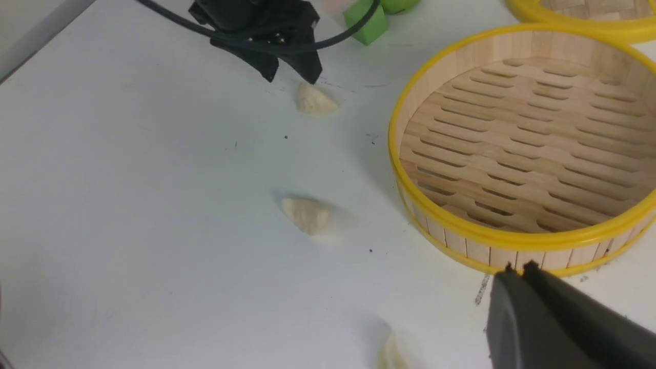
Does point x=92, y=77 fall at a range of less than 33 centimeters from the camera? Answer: no
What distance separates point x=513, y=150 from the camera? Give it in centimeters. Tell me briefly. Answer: Point x=513, y=150 is at a depth of 40.3 centimeters.
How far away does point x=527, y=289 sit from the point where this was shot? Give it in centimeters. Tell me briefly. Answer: Point x=527, y=289 sits 9.9 centimeters from the camera.
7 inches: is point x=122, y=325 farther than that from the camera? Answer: yes
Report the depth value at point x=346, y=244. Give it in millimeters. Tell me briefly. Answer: The range from the camera to point x=346, y=244 is 428 millimeters.
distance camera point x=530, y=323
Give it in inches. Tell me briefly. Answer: Point x=530, y=323 lies at roughly 3.4 inches from the camera.
